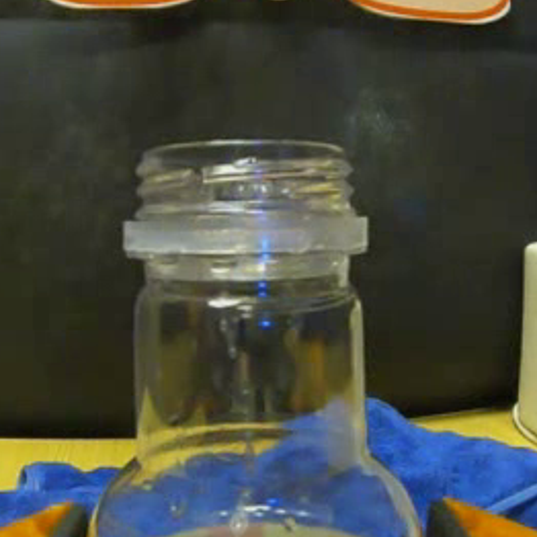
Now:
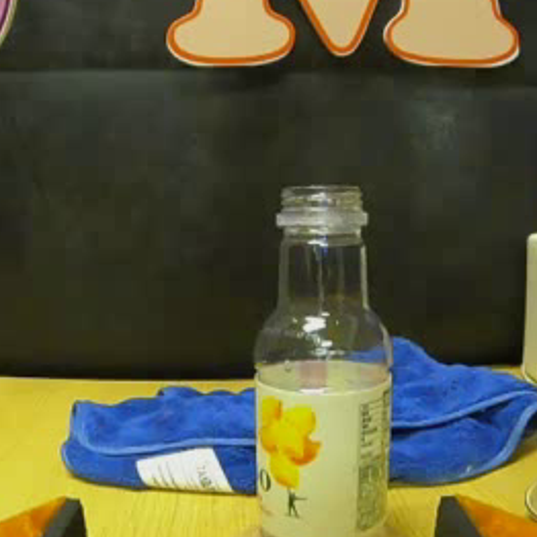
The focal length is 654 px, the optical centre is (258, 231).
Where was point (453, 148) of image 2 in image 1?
[426, 128]
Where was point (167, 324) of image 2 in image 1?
[27, 370]
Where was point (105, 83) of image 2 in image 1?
out of view
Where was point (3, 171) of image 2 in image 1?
out of view
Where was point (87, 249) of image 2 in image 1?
out of view
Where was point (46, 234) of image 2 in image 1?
out of view
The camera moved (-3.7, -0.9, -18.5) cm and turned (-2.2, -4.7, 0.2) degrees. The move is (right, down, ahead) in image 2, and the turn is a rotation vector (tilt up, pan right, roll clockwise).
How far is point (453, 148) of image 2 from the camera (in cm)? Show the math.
Match in image 1: (426, 128)
Lens distortion: too large to triangulate
Estimated depth ≈ 63.4 cm
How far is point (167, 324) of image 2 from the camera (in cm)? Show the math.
Match in image 1: (27, 370)
Lens distortion: too large to triangulate
Estimated depth ≈ 64.1 cm
